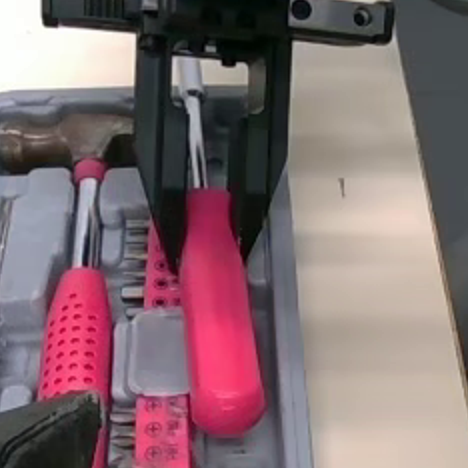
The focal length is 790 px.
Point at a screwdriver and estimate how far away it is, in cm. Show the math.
Location: (79, 323)
Edge pixels: (40, 370), (108, 370)
Size in pixels = 108 - 40 = 68 px
Actual size ≈ 2.0 cm
Distance from the camera = focal length * actual size / size in pixels = 790 * 2.0 / 68 = 23.2 cm
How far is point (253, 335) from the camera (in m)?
0.24
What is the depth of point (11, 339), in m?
0.26
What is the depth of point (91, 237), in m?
0.27
